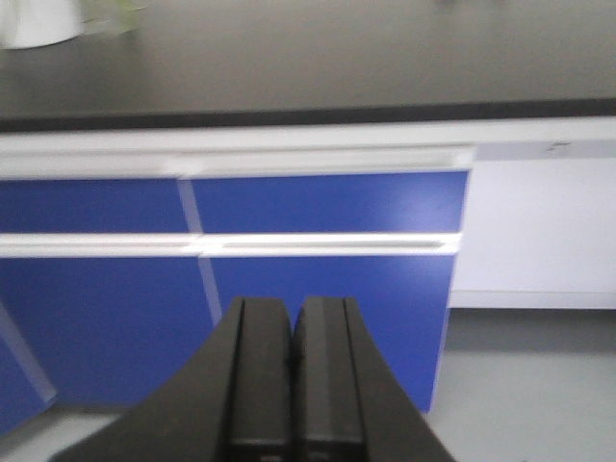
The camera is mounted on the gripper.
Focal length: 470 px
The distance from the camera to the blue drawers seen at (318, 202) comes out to sixty-five centimetres.
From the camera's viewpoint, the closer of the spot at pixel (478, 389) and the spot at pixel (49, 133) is the spot at pixel (49, 133).
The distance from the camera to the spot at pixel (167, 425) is seven centimetres.
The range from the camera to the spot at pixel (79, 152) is sixty-one centimetres.
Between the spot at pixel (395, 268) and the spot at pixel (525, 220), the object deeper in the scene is the spot at pixel (525, 220).
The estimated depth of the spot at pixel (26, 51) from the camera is eighty-two centimetres.
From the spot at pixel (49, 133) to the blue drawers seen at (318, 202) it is thirty-six centimetres.
